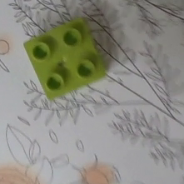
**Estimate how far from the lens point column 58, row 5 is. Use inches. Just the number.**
6.7

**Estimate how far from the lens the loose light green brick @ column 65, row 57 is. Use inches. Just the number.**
6.1

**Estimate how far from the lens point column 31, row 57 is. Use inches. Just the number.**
6.2

